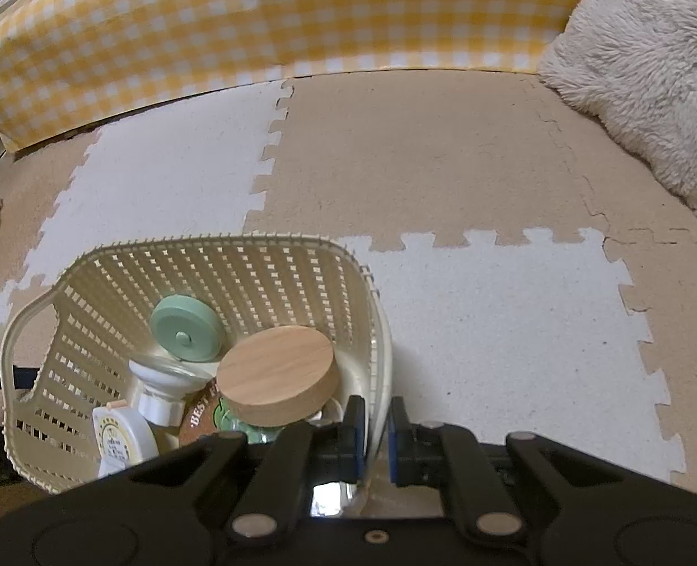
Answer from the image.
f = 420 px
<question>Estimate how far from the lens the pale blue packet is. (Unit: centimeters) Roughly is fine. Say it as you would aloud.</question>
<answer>can't see any pale blue packet</answer>
<question>camera to the wooden lid distance pls
(Unit: centimeters) Roughly is fine. Say it as you would aloud.</question>
<answer>twenty-one centimetres</answer>
